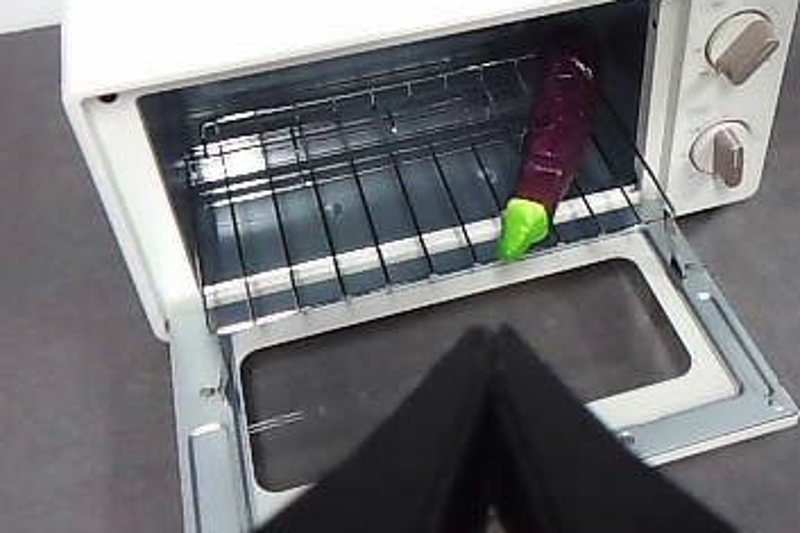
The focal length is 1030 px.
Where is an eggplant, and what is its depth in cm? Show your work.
Location: (565, 100)
Edges: (524, 143), (581, 158)
Size in the image = sqrt((581 - 524)**2 + (158 - 143)**2) = 59 px
Actual size ~ 3.2 cm
Distance = focal length * actual size / size in the image = 1030 * 3.2 / 59 = 55.9 cm
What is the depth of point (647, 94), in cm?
55.9
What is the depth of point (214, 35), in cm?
46.1
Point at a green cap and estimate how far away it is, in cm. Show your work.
Location: (524, 218)
Edges: (520, 257), (528, 201)
Size in the image = sqrt((528 - 520)**2 + (257 - 201)**2) = 57 px
Actual size ~ 3.0 cm
Distance = focal length * actual size / size in the image = 1030 * 3.0 / 57 = 54.2 cm
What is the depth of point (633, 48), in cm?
58.3
